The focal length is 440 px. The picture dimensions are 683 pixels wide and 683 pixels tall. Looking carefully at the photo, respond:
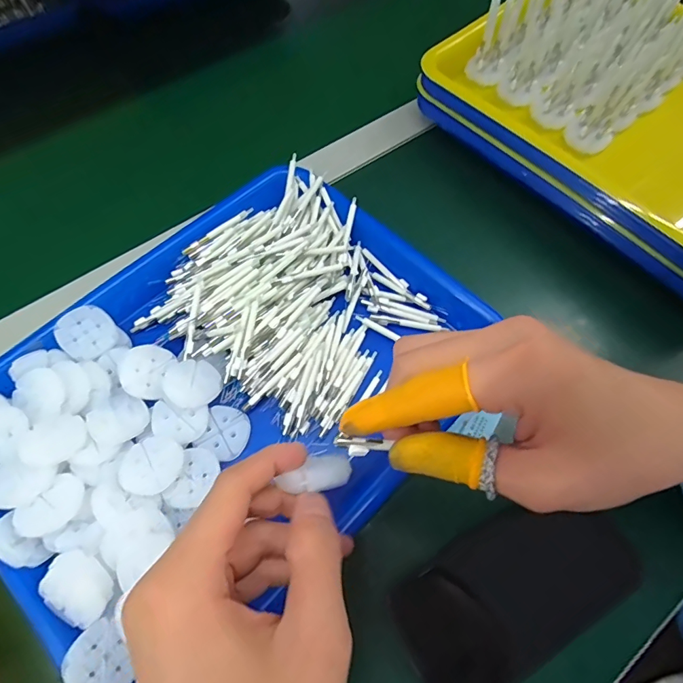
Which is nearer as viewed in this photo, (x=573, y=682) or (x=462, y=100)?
(x=573, y=682)

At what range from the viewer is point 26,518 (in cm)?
24.7

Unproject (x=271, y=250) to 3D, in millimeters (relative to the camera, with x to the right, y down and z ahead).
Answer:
(-52, -69, 332)

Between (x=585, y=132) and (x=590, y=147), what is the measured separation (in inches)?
0.58

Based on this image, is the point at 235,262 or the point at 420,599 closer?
the point at 235,262

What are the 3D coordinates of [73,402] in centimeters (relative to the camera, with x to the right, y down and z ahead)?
(-17.3, 4.0, 28.5)

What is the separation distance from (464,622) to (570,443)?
0.437 metres

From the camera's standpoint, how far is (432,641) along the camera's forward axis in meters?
0.469

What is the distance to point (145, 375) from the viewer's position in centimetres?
29.3

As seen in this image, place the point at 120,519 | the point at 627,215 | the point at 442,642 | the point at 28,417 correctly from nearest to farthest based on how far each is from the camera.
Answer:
the point at 120,519 → the point at 28,417 → the point at 627,215 → the point at 442,642

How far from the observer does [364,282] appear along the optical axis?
0.342 m

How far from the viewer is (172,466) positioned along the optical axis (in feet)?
0.888

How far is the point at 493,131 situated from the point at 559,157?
5.9 centimetres

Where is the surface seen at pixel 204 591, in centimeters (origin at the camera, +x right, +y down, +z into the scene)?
(-4.8, 8.7, 15.4)

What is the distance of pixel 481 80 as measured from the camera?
1.296 ft

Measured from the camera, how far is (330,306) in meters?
0.339

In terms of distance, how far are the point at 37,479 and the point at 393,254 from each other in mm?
280

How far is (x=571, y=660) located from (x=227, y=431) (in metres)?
0.262

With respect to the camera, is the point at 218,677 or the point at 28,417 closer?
the point at 218,677

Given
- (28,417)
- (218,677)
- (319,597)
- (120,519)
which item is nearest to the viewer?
(218,677)

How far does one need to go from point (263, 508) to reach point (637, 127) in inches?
22.92

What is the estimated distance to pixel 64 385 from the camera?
287 millimetres

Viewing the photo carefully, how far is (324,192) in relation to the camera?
0.359 m
